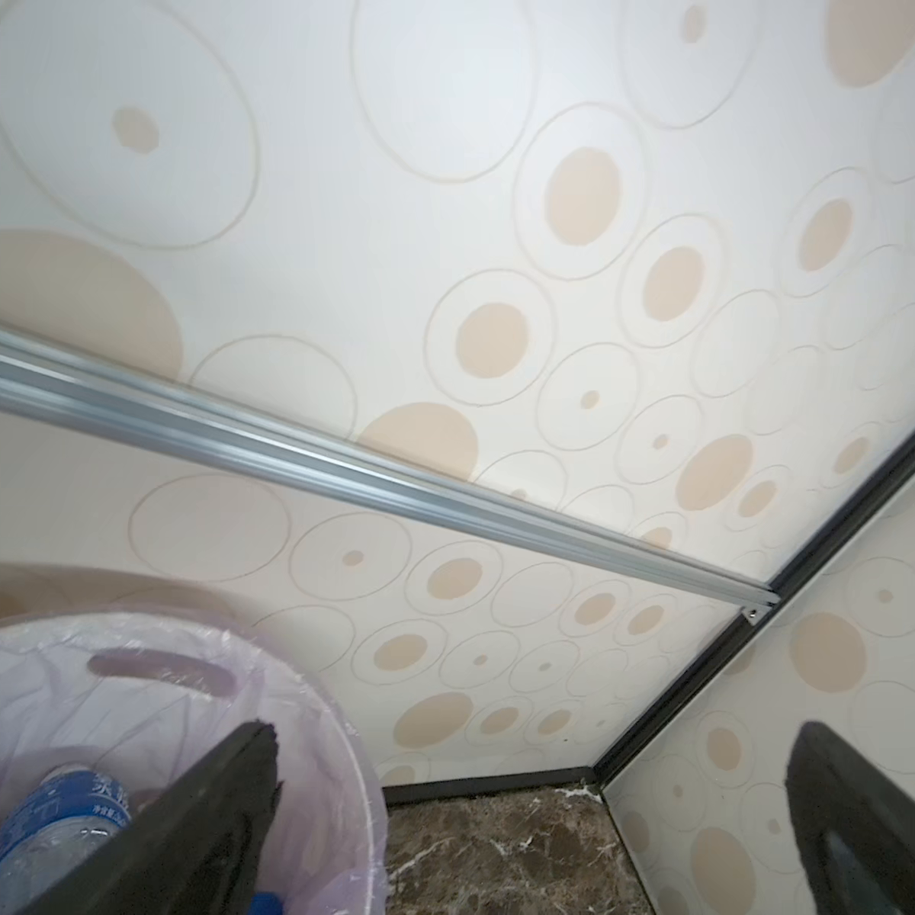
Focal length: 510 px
Give the straight-line distance between the blue-labelled bottle near (x=51, y=825) and the tool tip.
About 14.0 in from the blue-labelled bottle near (x=51, y=825).
How far must I push the gripper forward so the fingertips line up with the bin near (x=352, y=779)?
5.9 in from the fingertips.
Gripper-to-bin near (x=352, y=779) alignment offset, please.
That's 4.5 in to the left and 9.2 in down.
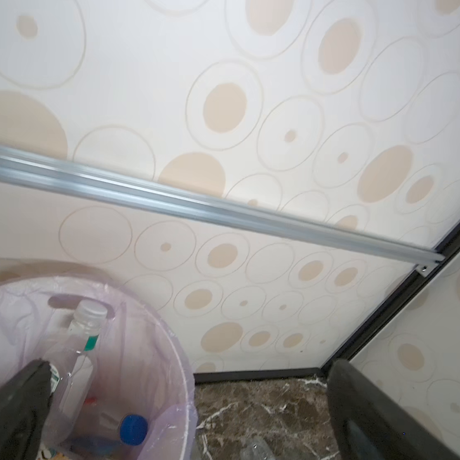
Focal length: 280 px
Give the straight-line distance between the blue cap near (x=133, y=429) and the tool tip.
About 13.3 in from the blue cap near (x=133, y=429).
